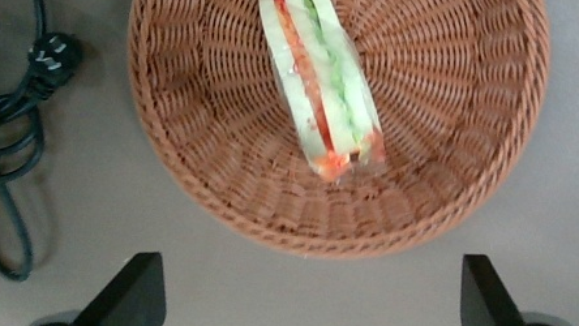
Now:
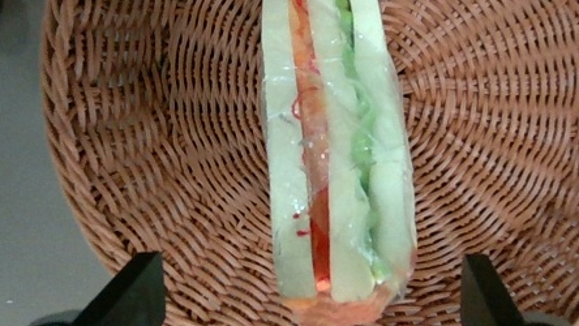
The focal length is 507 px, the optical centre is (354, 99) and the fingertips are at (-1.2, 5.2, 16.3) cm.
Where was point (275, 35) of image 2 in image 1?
[273, 31]
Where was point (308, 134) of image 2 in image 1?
[305, 80]
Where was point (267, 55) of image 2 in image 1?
[271, 43]
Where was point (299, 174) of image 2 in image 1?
[305, 99]
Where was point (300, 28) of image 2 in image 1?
[287, 23]
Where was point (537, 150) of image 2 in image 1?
[452, 71]
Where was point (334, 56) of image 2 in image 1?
[310, 35]
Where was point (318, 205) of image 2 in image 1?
[319, 113]
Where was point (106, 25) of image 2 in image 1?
[164, 50]
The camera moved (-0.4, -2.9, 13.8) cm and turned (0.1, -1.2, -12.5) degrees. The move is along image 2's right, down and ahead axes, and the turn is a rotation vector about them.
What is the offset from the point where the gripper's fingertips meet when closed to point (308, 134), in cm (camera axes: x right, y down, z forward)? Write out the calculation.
Match in image 1: (305, 80)
Lens distortion: small
Corrected for the turn = (305, 80) rotated by (-0.1, 1.2, 12.5) degrees = (321, 72)
Parallax in y = 72 - 134 = -62 px
Pixels from centre = 72 - 99 = -27 px
Depth = (focal length * move down - pixels from centre * move ahead) / parallax = (507 * (-2.9) - (-27) * 13.8) / (-62) = (-1470.3 - (-372.6)) / (-62) = -1097.7 / (-62) = 17.7 cm
Right of the camera = (x - centre x) * depth / focal length = (308 - 354) * 17.7 / 507 = -1.6 cm
Down from the camera = (y - centre y) * depth / focal length = (134 - 99) * 17.7 / 507 = 1.2 cm
Offset = (right, down, depth) - fingertips = (-1.6, 1.2, 17.7) - (-1.2, 5.2, 16.3) = (-0.4, -4.0, 1.4) cm
Between the fingers? no
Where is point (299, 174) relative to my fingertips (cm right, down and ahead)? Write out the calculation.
Match in image 1: (305, 99)
Lens distortion: small
Corrected for the turn = (305, 99) rotated by (-0.1, 1.2, 12.5) degrees = (317, 90)
Parallax in y = 90 - 174 = -84 px
Pixels from centre = 90 - 99 = -9 px
Depth = (focal length * move down - pixels from centre * move ahead) / parallax = (507 * (-2.9) - (-9) * 13.8) / (-84) = (-1470.3 - (-124.2)) / (-84) = -1346.1 / (-84) = 16.0 cm
Right of the camera = (x - centre x) * depth / focal length = (299 - 354) * 16.0 / 507 = -1.7 cm
Down from the camera = (y - centre y) * depth / focal length = (174 - 99) * 16.0 / 507 = 2.4 cm
Offset = (right, down, depth) - fingertips = (-1.7, 2.4, 16.0) - (-1.2, 5.2, 16.3) = (-0.5, -2.8, -0.3) cm
Between the fingers? no
